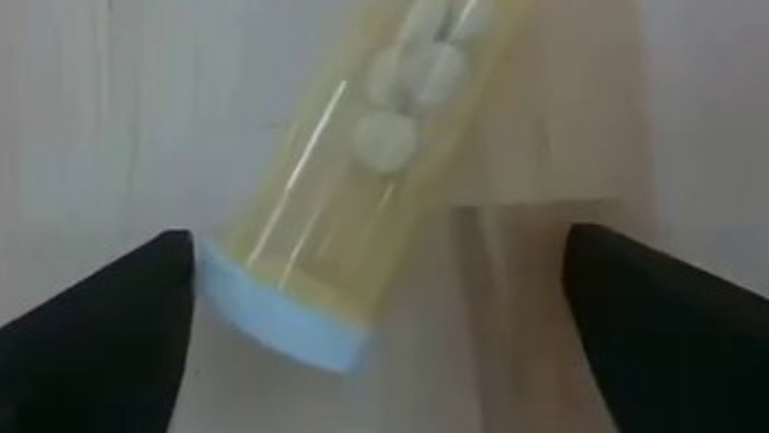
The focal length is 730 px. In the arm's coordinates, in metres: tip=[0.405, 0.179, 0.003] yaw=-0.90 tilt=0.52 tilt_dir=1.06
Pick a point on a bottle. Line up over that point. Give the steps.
Bottle: at (357, 160)
Spot straight below the gripper: (377, 259)
Error right in the image ≈ -0.002 m
Error up in the image ≈ 0.015 m
Image right, in the arm's axes = (cos(yaw), sin(yaw)) = (cos(-0.90), sin(-0.90)) = (0.622, -0.783)
Image up, in the arm's axes = (-sin(yaw), cos(yaw)) = (0.783, 0.622)
Move = error right * image right + error up * image up = -0.002 * (0.622, -0.783) + 0.015 * (0.783, 0.622) = (0.011, 0.011) m
Target = tip + move = (0.405, 0.179) + (0.011, 0.011) = (0.416, 0.190) m
Length of the move = sqrt(0.011^2 + 0.011^2) = 0.016 m
Lined up already (within 0.02 m)? 0.016 < 0.02, so yes
